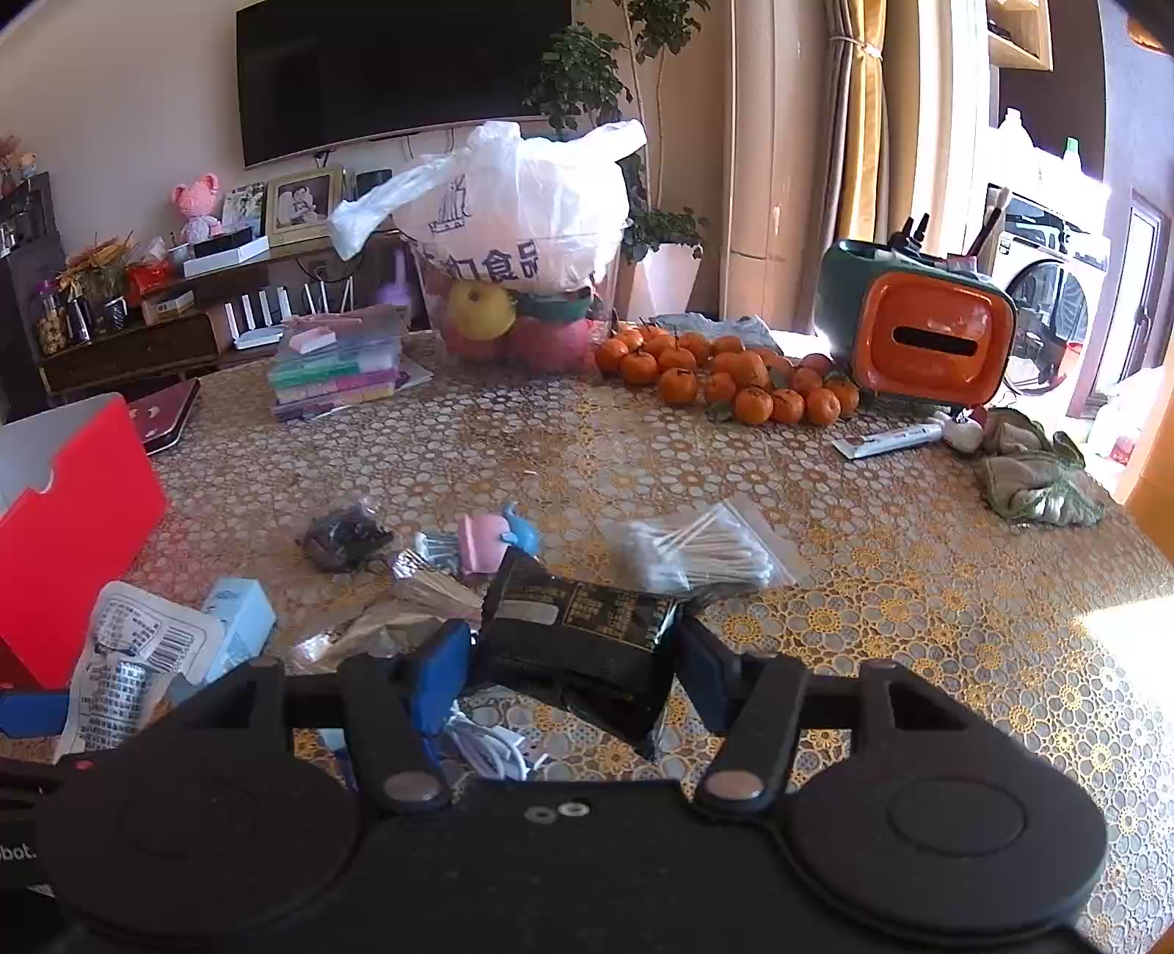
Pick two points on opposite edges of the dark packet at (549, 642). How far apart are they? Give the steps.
Physical size: about 5.3 cm
Endpoints: (482, 621), (671, 682)
Size in the image = sqrt((671 - 482)^2 + (682 - 621)^2) = 199 px
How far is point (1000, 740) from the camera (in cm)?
5.3
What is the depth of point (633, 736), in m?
0.13
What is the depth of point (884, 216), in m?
1.16
